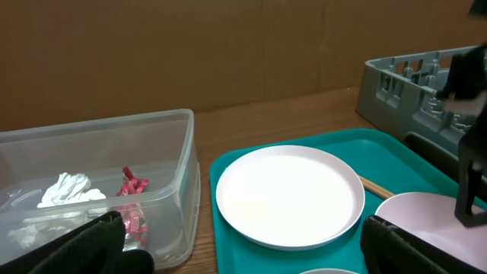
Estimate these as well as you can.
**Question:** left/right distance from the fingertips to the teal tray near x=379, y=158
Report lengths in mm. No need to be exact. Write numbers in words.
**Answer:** two hundred eleven millimetres to the right

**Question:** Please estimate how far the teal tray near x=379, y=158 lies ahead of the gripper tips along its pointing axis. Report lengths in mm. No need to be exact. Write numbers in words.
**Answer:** two hundred sixty millimetres

